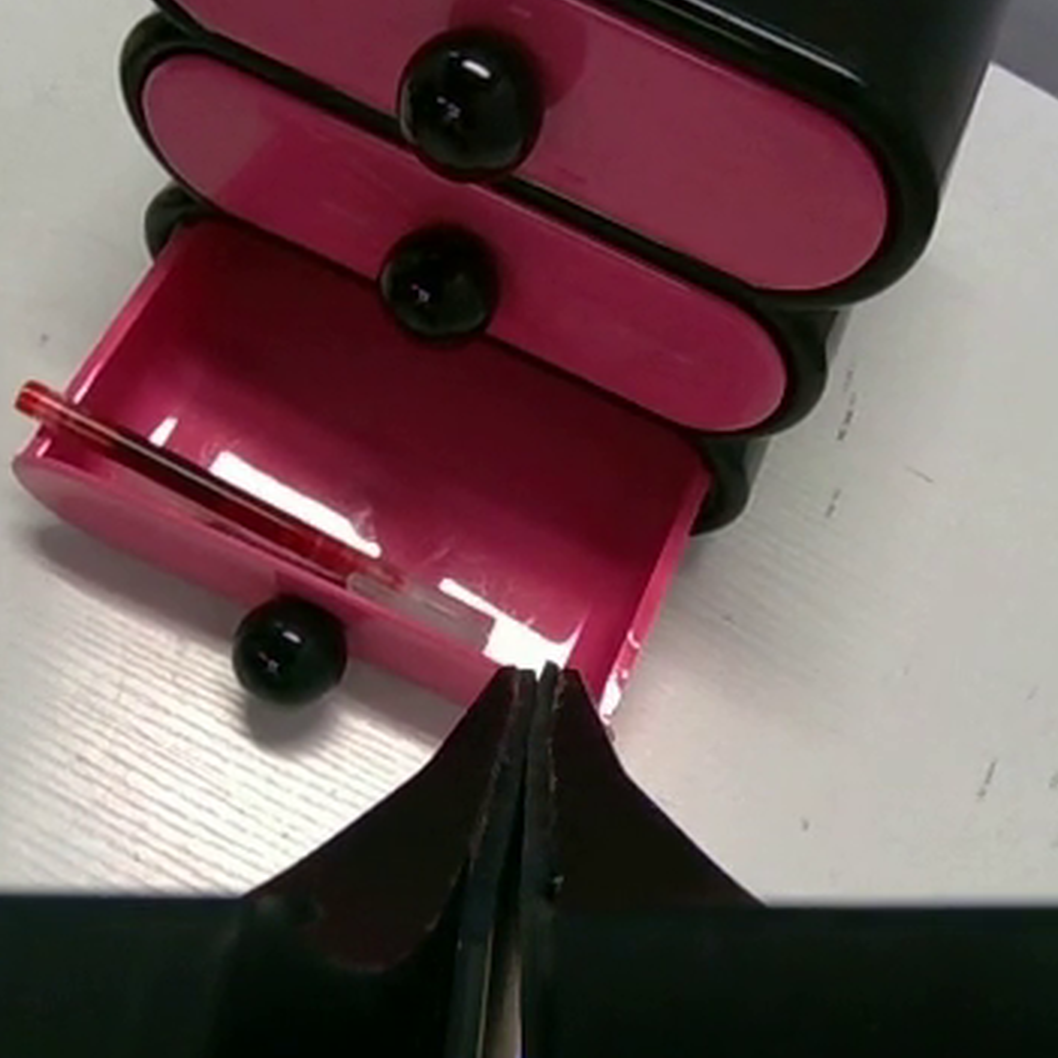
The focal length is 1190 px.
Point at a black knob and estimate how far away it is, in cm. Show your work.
Pixel: (471, 94)
Endpoints: (470, 31), (470, 179)
Span in the image = 179 - 31 = 148 px
Physical span ≈ 2.9 cm
Depth = focal length * physical span / span in the image = 1190 * 2.9 / 148 = 23.3 cm
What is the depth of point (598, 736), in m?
0.120
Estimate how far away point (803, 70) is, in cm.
22.8
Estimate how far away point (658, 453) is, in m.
0.356
